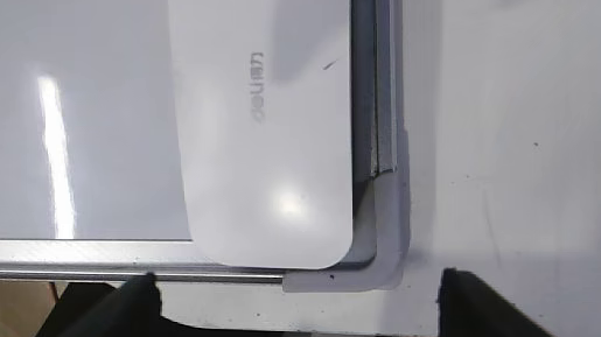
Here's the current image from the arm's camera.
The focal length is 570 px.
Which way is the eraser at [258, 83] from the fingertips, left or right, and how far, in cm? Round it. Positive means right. -1
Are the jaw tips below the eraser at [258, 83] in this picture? yes
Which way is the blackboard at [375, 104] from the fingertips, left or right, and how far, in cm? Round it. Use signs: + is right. +3
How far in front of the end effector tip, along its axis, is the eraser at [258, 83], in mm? 87
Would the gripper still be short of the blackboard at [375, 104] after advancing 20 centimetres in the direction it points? no
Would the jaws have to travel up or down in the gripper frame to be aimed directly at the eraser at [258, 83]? up
